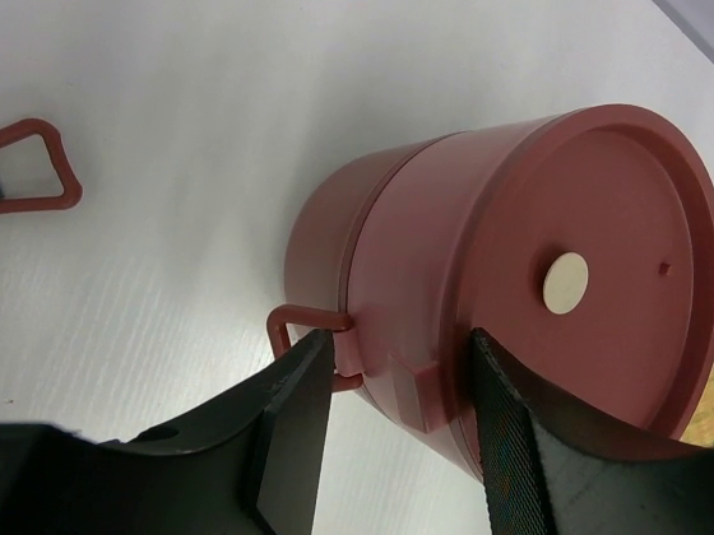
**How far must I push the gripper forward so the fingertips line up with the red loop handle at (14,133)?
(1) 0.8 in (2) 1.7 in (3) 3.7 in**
(3)

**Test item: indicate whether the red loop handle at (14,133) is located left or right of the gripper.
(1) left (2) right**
(1)

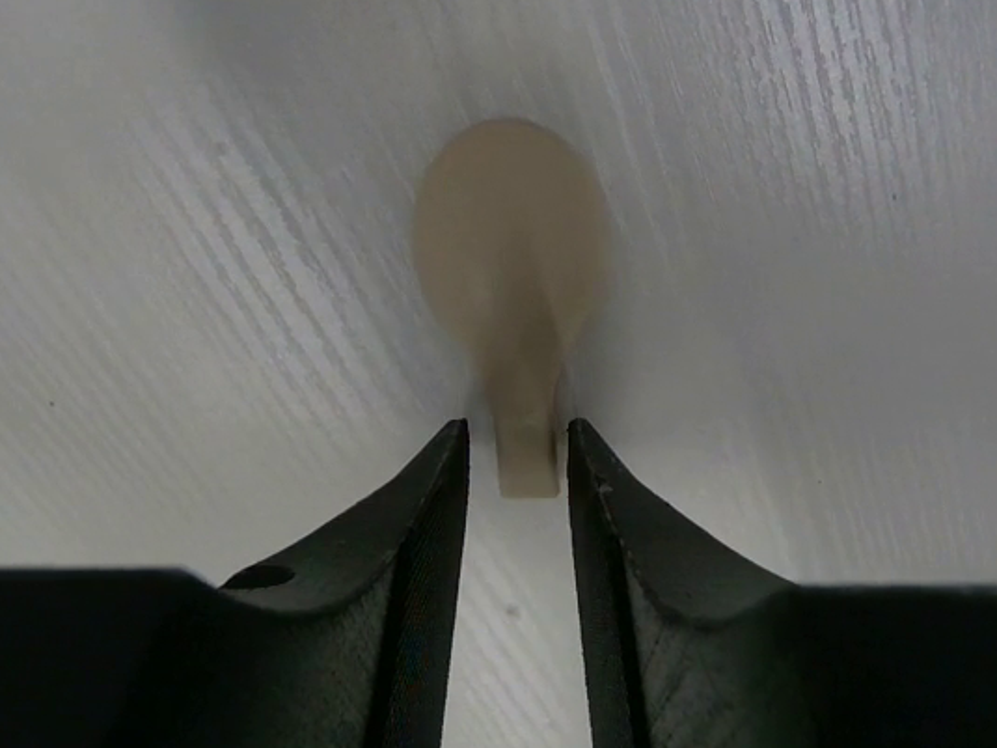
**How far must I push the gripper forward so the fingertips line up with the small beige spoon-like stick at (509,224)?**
0.7 in

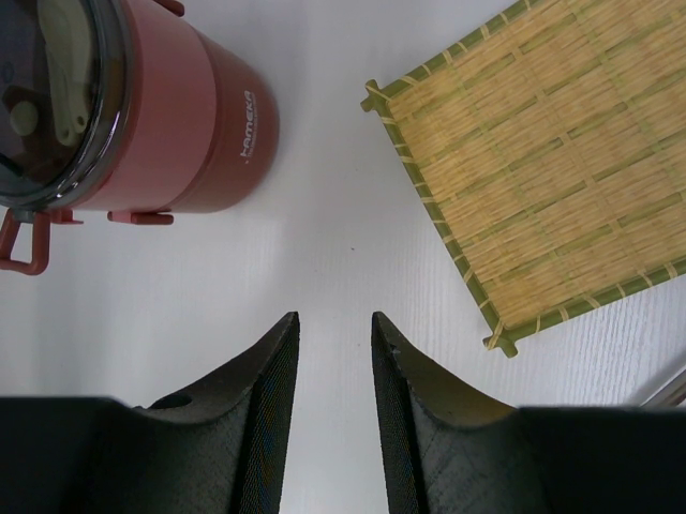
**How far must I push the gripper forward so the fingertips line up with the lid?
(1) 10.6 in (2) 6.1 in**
(2)

